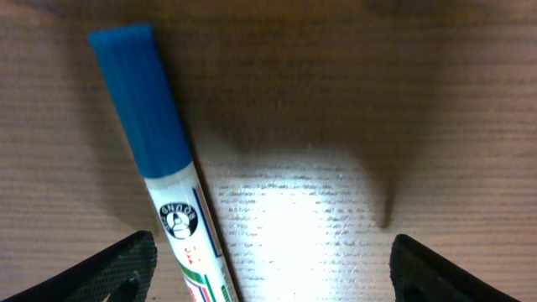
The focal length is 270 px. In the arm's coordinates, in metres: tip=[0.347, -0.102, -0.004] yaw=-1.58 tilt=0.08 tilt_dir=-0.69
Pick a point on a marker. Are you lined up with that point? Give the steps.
Marker: pixel (123, 46)
Where the gripper would land: (266, 230)
Error right in the picture ≈ -0.035 m
Error up in the picture ≈ 0.066 m
Picture right, in the arm's axes = (cos(yaw), sin(yaw)) = (cos(-1.58), sin(-1.58)) = (-0.009, -1.000)
Picture up, in the arm's axes = (-sin(yaw), cos(yaw)) = (1.000, -0.009)
Move = error right · picture right + error up · picture up = -0.035 · (-0.009, -1.000) + 0.066 · (1.000, -0.009) = (0.066, 0.034) m
Target = tip + move = (0.347, -0.102) + (0.066, 0.034) = (0.413, -0.068) m
Distance to move = √(0.066² + 0.034²) = 0.074 m
Lined up (within 0.02 m)? 0.074 ≥ 0.02, so no
